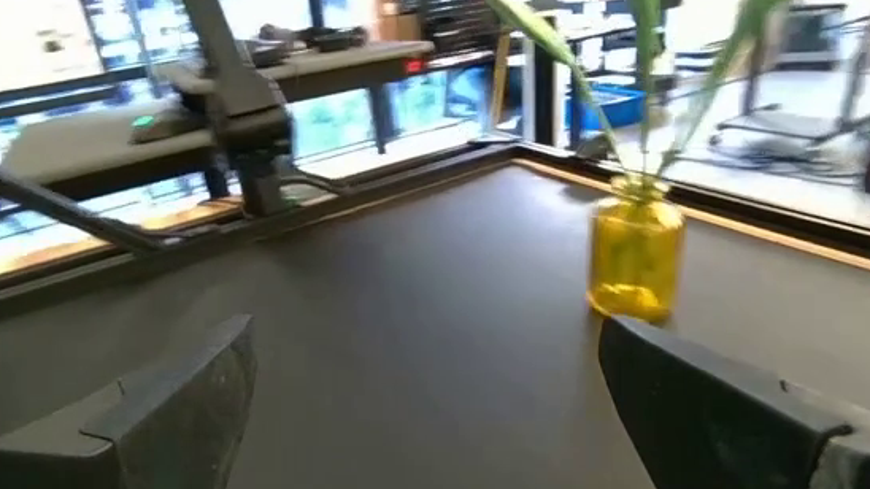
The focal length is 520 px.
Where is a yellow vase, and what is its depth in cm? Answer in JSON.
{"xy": [639, 224], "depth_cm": 35.2}
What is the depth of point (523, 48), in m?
2.485
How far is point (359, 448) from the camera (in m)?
0.309
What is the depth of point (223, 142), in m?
0.549
